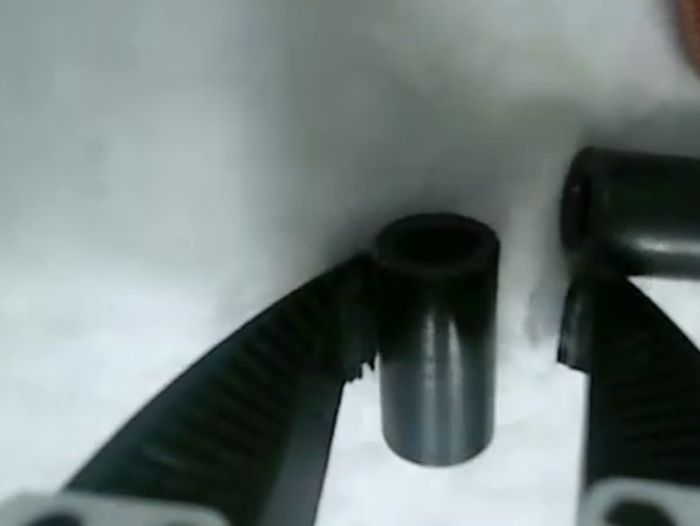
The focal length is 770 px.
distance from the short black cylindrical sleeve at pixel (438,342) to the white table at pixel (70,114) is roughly six centimetres
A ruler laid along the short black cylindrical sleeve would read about four centimetres.
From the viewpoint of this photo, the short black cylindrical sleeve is ten centimetres away.
